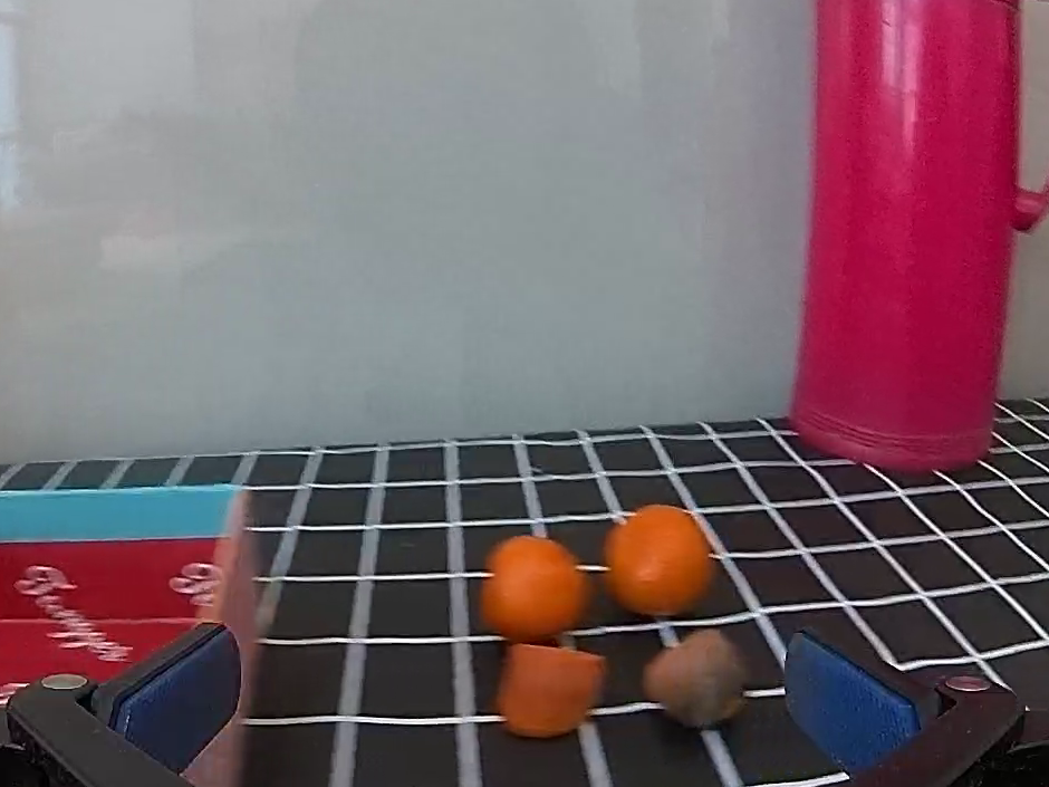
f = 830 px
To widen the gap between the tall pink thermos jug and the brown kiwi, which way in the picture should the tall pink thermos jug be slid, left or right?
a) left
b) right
b
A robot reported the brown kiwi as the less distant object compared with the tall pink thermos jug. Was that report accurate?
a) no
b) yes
b
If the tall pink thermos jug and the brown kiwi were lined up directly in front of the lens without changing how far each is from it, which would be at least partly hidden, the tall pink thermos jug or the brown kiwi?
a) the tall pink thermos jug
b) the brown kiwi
a
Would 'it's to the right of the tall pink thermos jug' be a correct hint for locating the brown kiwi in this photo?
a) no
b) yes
a
